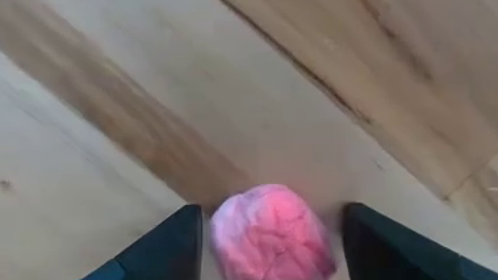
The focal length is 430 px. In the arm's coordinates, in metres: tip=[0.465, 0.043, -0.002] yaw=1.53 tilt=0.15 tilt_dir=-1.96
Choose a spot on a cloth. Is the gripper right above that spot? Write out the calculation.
Cloth: at (270, 238)
Spot straight below the gripper: (275, 223)
Error right in the image ≈ 0.000 m
Error up in the image ≈ 0.004 m
Image right, in the arm's axes = (cos(yaw), sin(yaw)) = (cos(1.53), sin(1.53)) = (0.041, 0.999)
Image up, in the arm's axes = (-sin(yaw), cos(yaw)) = (-0.999, 0.041)
Move = error right × image right + error up × image up = 0.000 × (0.041, 0.999) + 0.004 × (-0.999, 0.041) = (-0.004, 0.000) m
New position = tip + move = (0.465, 0.043) + (-0.004, 0.000) = (0.461, 0.043) m
Distance to move = √((-0.004)² + 0.000²) = 0.004 m
Lined up (within 0.02 m)? 0.004 < 0.02, so yes
